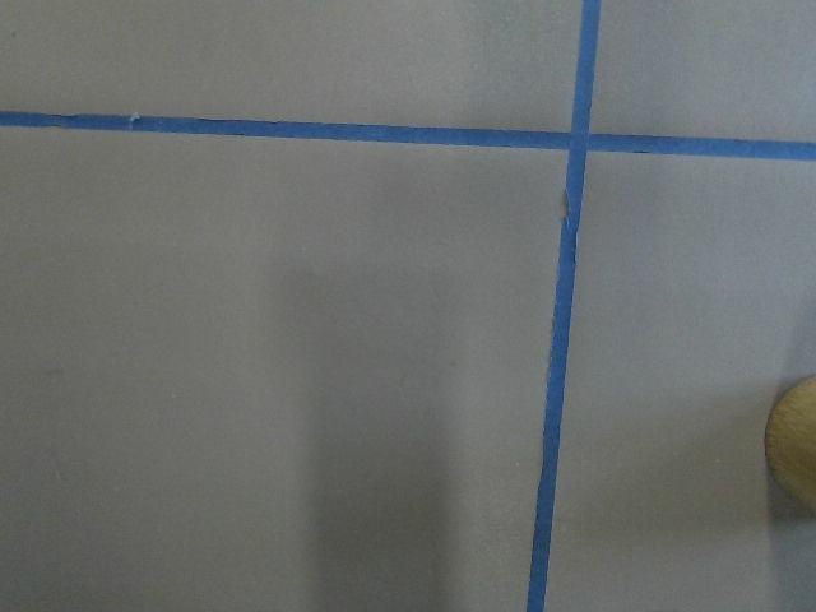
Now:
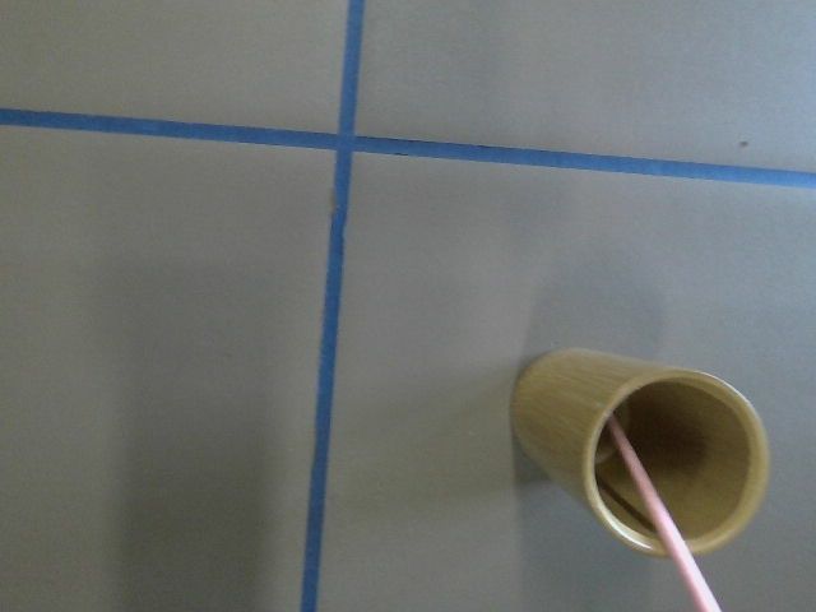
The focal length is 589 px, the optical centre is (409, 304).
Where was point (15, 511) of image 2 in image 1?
[251, 508]
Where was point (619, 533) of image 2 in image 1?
out of view
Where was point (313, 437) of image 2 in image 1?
[540, 455]
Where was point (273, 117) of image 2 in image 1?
[503, 119]
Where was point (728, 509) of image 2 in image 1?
out of view
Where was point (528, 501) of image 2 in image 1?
[785, 541]
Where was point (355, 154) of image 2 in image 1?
[589, 154]
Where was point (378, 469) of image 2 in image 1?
[610, 493]
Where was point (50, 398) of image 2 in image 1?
[283, 401]
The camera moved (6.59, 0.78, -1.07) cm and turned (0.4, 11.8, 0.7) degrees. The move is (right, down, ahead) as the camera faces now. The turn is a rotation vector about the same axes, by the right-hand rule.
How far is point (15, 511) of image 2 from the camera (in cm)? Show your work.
Same point in image 1: (251, 508)
Lens distortion: small
With the camera's turn undone = (251, 508) rotated by (-0.4, -11.8, -0.7) degrees = (114, 532)
Disparity in x = 114 − 15 = 99 px
Pixels from centre = 114 − 409 = -295 px
Depth = (focal length × move right − pixels from centre × move ahead) / disparity = (589 × 6.59 − (-295) × (-1.07)) / 99 = (3881.51 − 315.65) / 99 = 3565.86 / 99 = 36.0 cm
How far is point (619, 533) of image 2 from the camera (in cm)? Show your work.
Same point in image 1: out of view, so can't triangulate
Depth ≈ 25.2 cm
